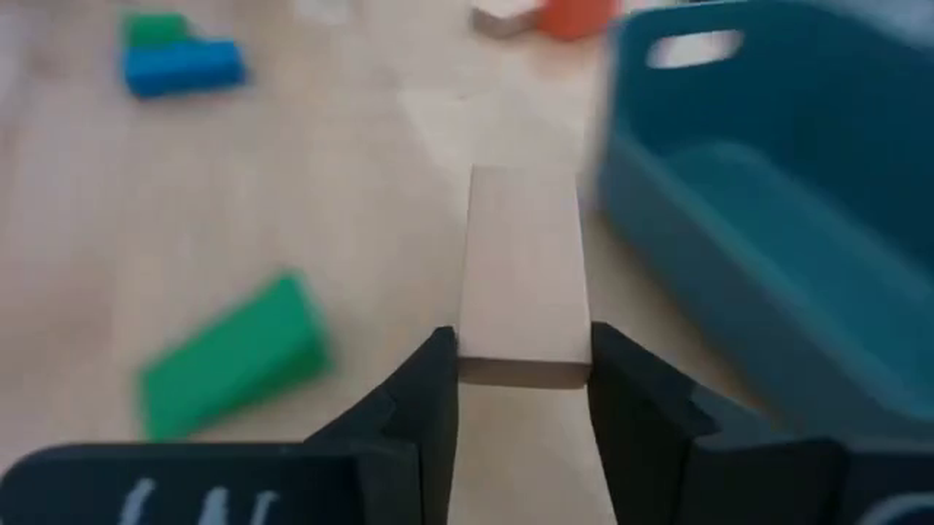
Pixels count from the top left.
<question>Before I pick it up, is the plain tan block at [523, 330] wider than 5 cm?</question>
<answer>no</answer>
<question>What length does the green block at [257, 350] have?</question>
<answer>about 6.1 cm</answer>
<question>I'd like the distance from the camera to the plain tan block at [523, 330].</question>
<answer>about 9.9 cm</answer>
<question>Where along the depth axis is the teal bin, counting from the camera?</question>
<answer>about 24.9 cm</answer>
